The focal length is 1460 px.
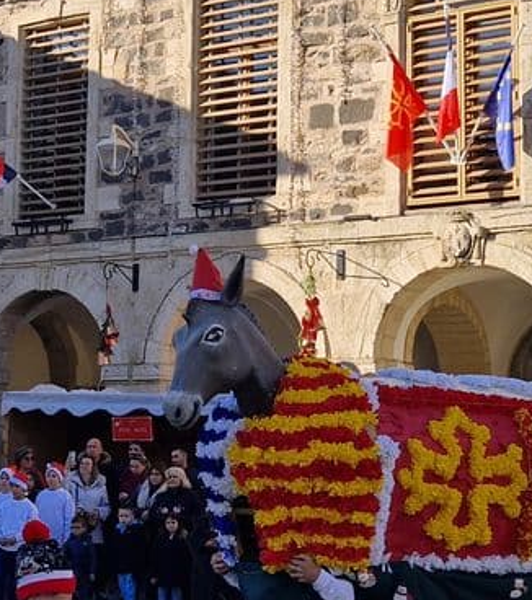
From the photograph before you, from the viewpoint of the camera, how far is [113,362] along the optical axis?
1968 cm

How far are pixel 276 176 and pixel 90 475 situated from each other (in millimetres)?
5163

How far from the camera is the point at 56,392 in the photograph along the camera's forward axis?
63.2 ft

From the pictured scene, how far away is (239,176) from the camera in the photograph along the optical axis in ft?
63.3

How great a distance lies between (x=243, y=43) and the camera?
1946cm

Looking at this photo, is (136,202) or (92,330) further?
(92,330)

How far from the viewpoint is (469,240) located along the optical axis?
56.7 ft

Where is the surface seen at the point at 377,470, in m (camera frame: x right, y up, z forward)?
(0.51, -0.78, 6.87)

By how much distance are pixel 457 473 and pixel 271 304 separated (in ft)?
49.2

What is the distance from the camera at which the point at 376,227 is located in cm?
1797

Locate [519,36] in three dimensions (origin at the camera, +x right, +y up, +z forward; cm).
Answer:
(298, 311, 1735)

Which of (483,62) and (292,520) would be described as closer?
(292,520)

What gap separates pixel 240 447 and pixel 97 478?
8922 millimetres

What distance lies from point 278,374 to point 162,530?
7.38 meters

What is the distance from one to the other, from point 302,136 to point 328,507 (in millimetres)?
12299

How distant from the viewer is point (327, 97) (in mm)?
18574

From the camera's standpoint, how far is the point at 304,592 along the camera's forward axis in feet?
22.2

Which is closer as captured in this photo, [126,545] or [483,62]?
[126,545]

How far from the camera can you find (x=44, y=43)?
21163 millimetres

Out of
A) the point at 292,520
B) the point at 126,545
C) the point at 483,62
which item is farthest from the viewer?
the point at 483,62

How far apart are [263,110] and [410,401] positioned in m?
12.4

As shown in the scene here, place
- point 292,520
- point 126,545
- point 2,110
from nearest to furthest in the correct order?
point 292,520
point 126,545
point 2,110

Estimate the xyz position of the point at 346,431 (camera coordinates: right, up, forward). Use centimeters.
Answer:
(37, -61, 689)
